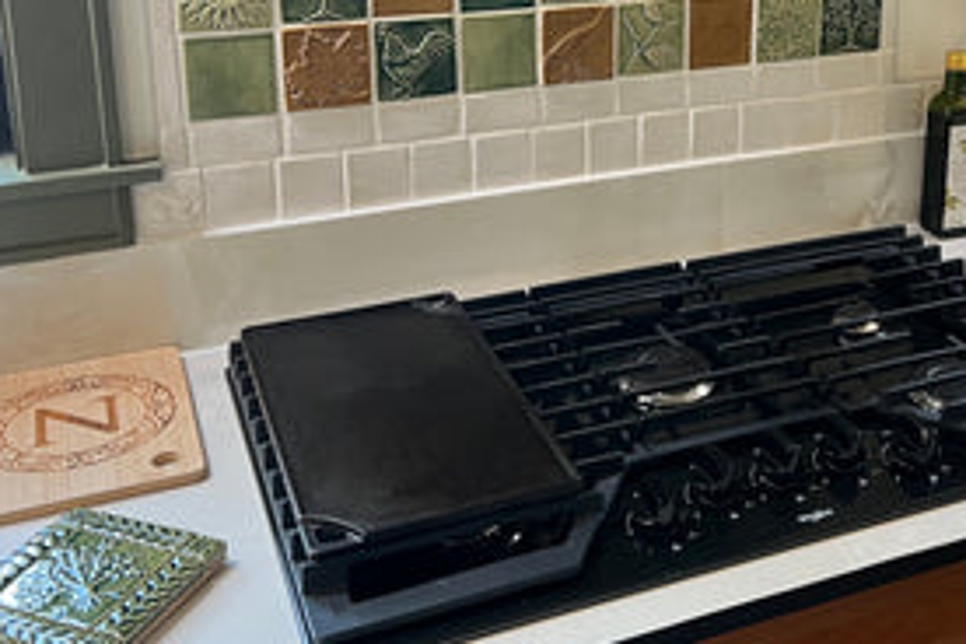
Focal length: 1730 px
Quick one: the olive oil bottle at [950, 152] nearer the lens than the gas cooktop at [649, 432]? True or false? false
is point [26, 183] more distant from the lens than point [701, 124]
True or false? false
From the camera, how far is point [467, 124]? 2.03 m
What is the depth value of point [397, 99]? 1.99 m
